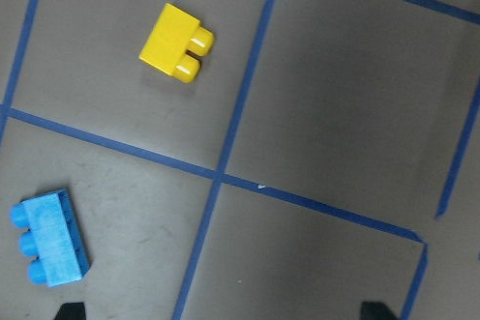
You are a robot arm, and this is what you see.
From the camera's view, compared with the yellow block at (176, 33), is the blue block at (51, 239) right or left?
(a) right
(b) left
-> b
in the photo, does the blue block at (51, 239) have to go down or up to get to the yellow block at (176, 33)?
(a) down
(b) up
-> b
Does moving the gripper forward 600 mm result in the fingertips passing the blue block at (51, 239)?
(a) No
(b) Yes
-> b
